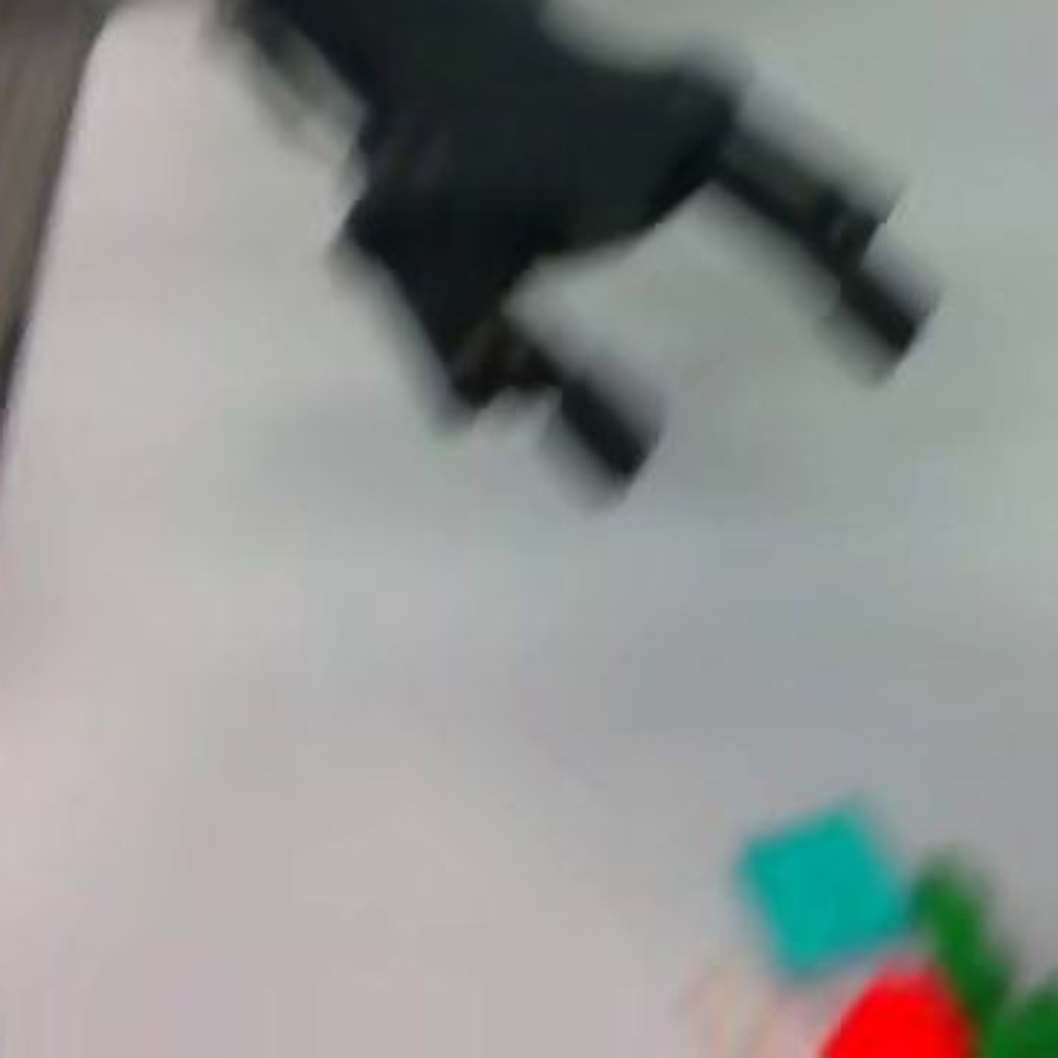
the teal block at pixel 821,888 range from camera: 15 in.
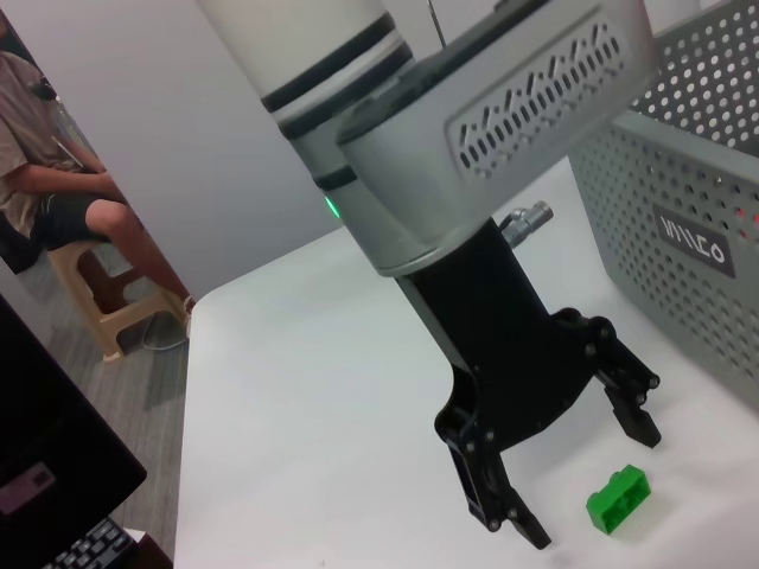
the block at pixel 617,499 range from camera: 13 in.
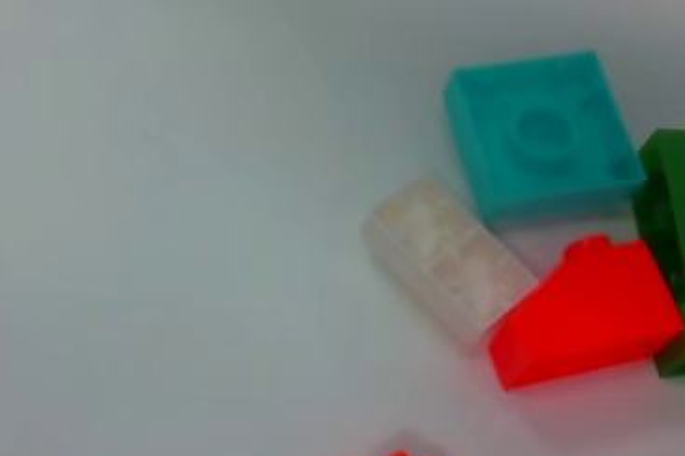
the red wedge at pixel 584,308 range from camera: 8 in.
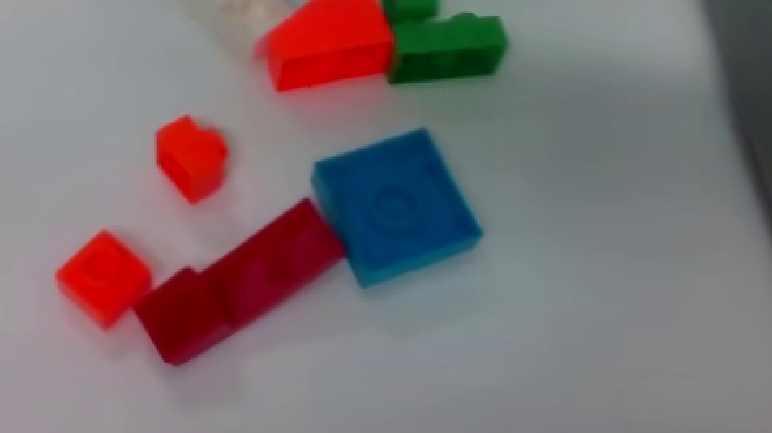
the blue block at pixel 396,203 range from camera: 9 in.
